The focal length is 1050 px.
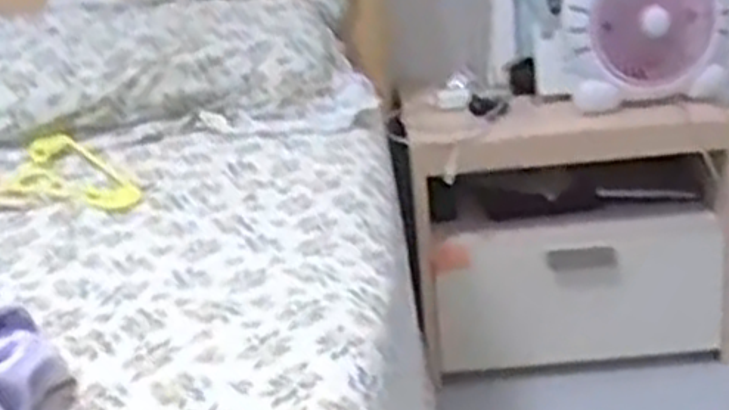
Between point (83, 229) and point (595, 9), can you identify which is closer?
point (83, 229)

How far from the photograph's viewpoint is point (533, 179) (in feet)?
5.089

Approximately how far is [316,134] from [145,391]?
0.520m

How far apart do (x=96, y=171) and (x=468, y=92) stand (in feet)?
2.111

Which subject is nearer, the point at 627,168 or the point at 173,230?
the point at 173,230

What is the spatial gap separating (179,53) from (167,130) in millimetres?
91

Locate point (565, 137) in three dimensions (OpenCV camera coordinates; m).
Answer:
(0.280, -0.093, 1.450)

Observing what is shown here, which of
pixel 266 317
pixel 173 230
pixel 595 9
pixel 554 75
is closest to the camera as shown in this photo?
pixel 266 317

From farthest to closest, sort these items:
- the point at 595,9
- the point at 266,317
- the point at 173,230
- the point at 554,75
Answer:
the point at 554,75
the point at 595,9
the point at 173,230
the point at 266,317

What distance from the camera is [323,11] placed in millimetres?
1430

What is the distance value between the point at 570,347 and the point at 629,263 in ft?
0.501

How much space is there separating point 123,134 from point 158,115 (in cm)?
5.0

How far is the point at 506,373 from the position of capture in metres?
1.551

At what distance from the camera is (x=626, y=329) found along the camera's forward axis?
1.552m

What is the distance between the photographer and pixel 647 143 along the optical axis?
1.437 meters

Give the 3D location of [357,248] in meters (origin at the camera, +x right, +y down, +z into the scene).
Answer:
(-0.006, 0.038, 0.907)

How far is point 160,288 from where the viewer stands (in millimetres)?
843

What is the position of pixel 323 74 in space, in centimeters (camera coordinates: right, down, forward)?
(-4.9, -15.9, 127.6)

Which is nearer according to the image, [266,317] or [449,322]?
[266,317]

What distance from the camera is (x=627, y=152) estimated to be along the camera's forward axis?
4.804 feet

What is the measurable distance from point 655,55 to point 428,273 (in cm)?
44.5

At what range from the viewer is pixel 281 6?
4.501 ft

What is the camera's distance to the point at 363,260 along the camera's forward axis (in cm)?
88.8
